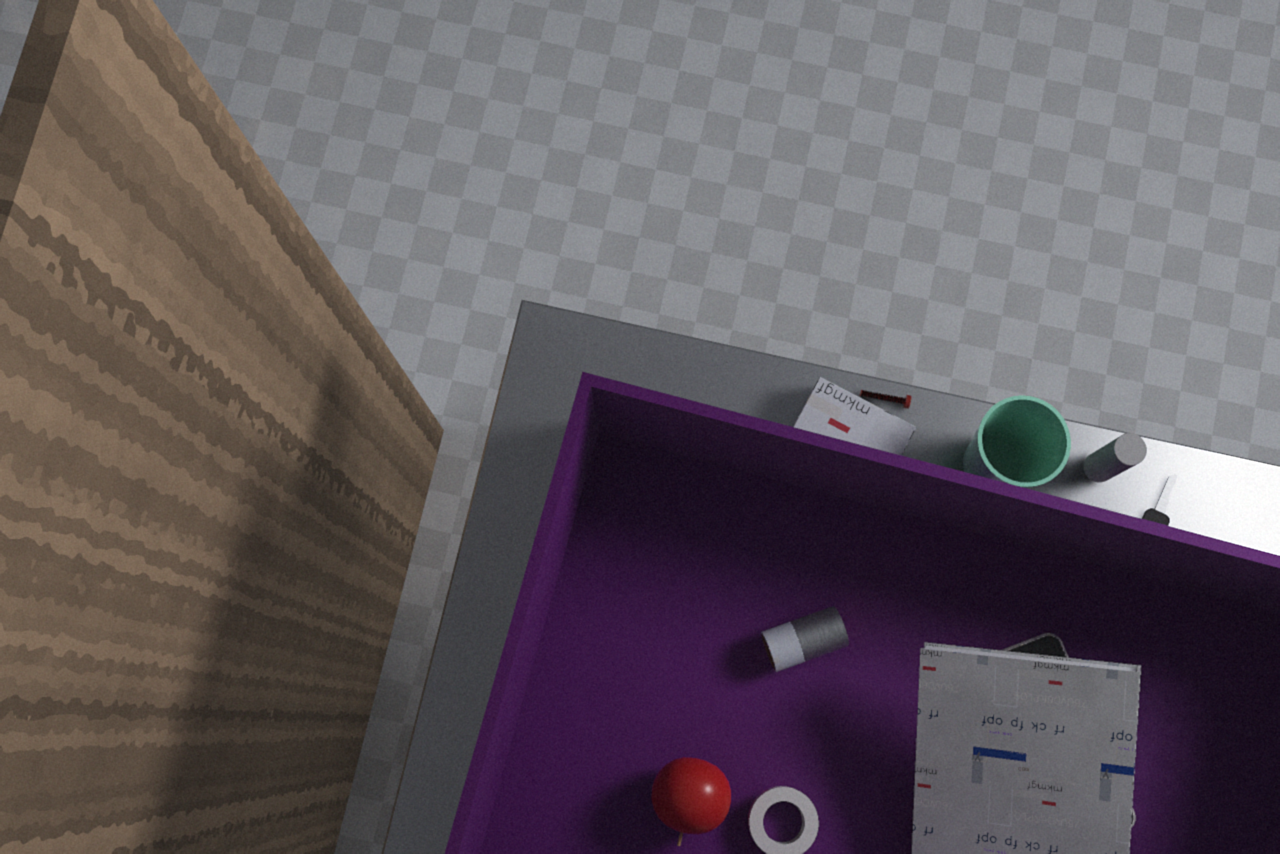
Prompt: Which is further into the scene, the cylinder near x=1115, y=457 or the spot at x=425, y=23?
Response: the spot at x=425, y=23

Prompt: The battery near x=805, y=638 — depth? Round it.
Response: 45 inches

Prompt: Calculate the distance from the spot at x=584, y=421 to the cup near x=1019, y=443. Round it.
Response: 14 inches

